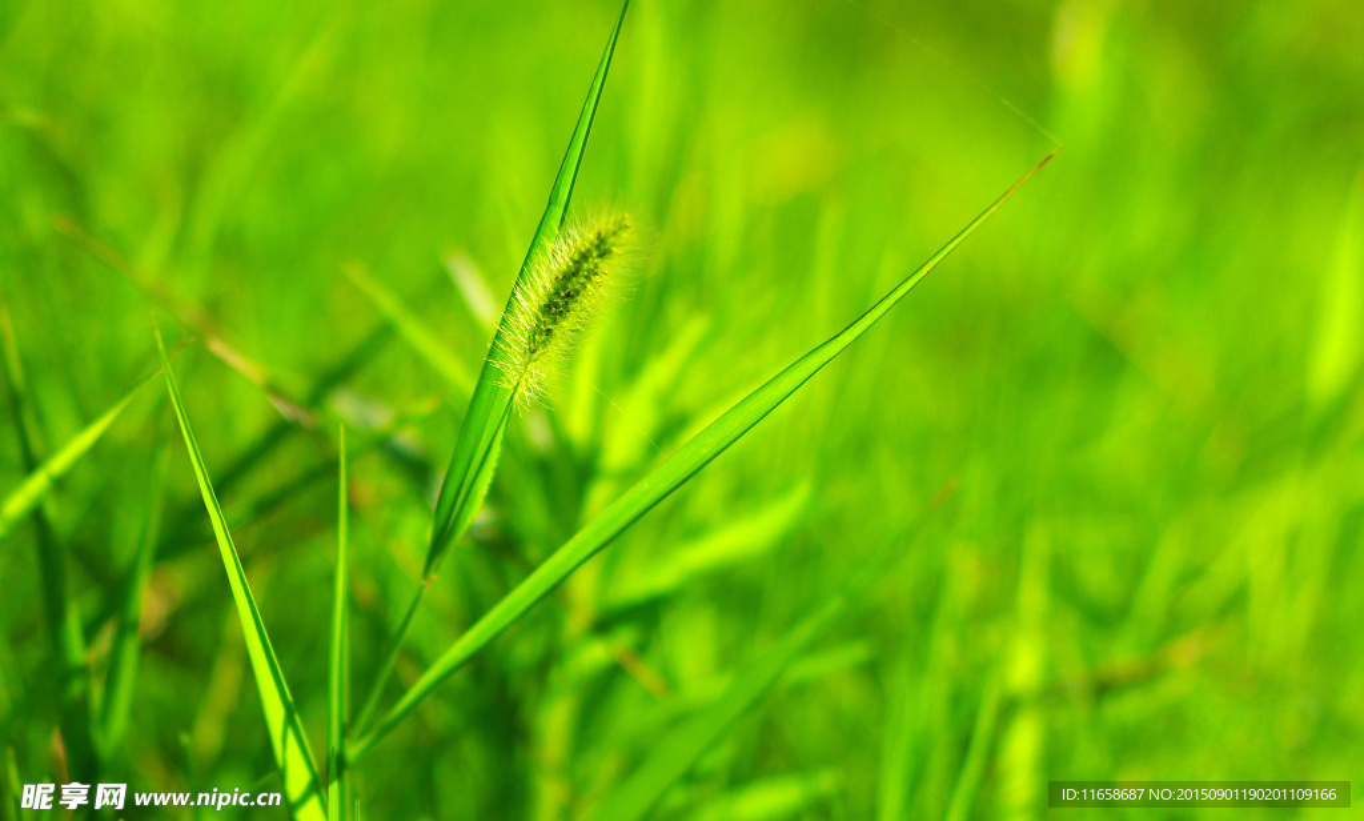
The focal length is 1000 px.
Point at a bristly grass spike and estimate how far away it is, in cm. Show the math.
Position in the image: (560, 301)
Opposite edges: (508, 389), (616, 213)
Size in the image = √((616 − 508)² + (389 − 213)²) = 206 px
Actual size ≈ 3.2 cm
Depth = focal length × actual size / size in the image = 1000 × 3.2 / 206 = 15.5 cm
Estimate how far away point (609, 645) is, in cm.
21.9
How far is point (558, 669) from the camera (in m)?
0.217
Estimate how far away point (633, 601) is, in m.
0.217
